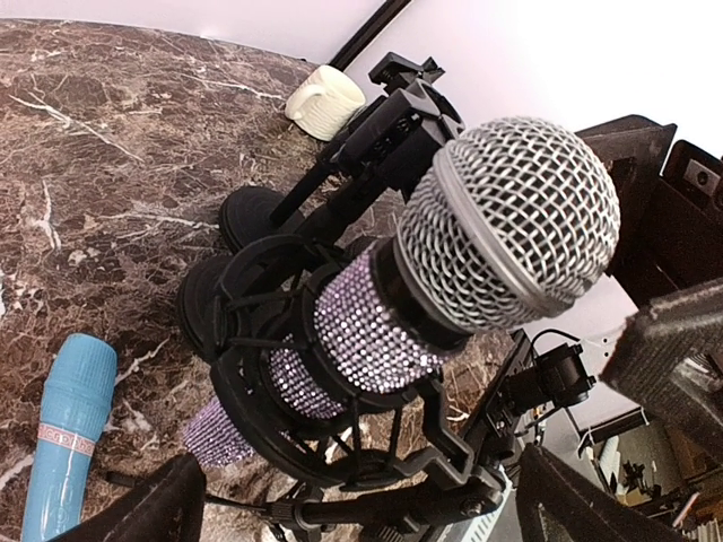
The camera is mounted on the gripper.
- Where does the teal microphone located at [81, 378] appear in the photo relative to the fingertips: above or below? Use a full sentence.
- In the photo, the teal microphone located at [81, 378] is above the fingertips.
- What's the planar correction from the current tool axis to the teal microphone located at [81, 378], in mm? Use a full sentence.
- The in-plane displacement from the gripper axis to the teal microphone located at [81, 378] amounts to 159 mm to the left and 43 mm down.
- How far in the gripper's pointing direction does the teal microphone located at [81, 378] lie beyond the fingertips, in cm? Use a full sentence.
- In the gripper's forward direction, the gap from the tips to the teal microphone located at [81, 378] measures 7.7 cm.
